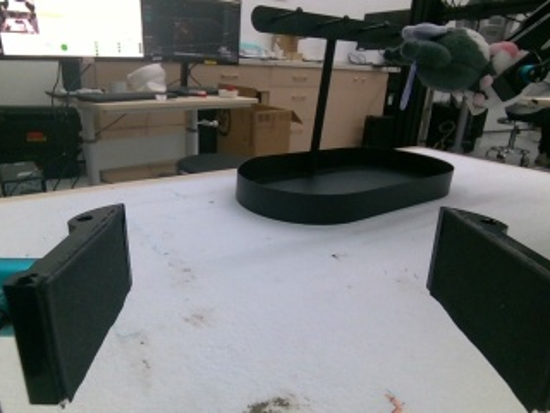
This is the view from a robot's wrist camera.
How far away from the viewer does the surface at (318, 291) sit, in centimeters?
26.4 centimeters.

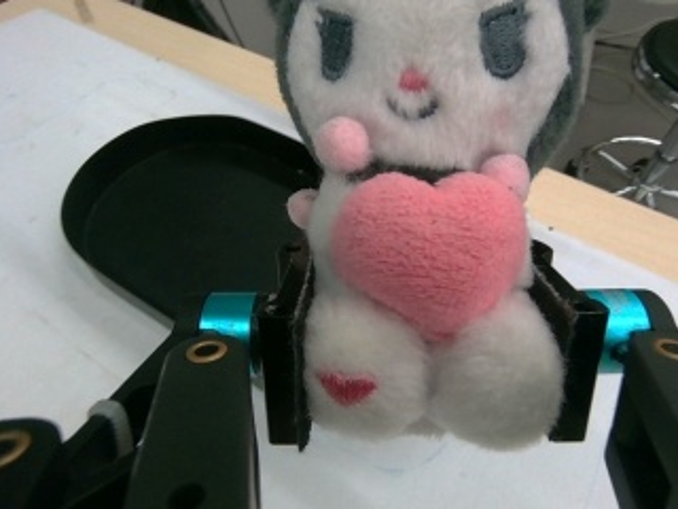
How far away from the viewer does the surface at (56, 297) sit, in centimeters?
30.2 centimeters.

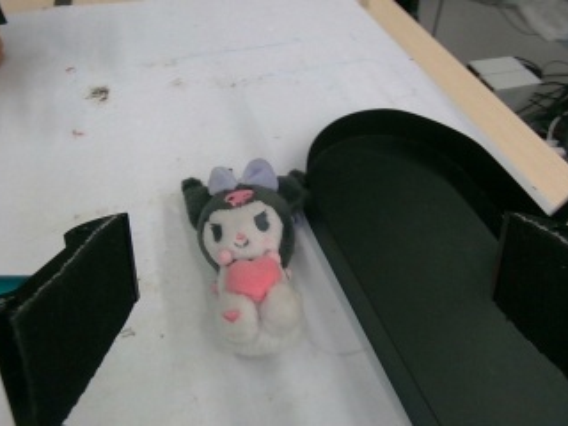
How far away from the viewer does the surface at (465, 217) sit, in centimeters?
31.1 centimeters.

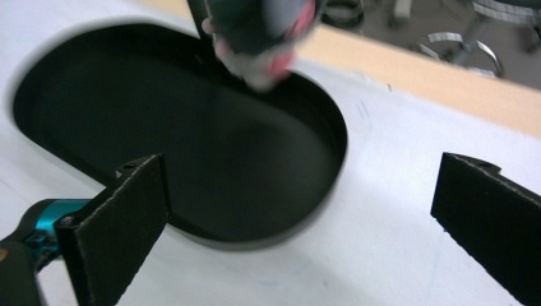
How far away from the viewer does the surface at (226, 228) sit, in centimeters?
19.8 centimeters.

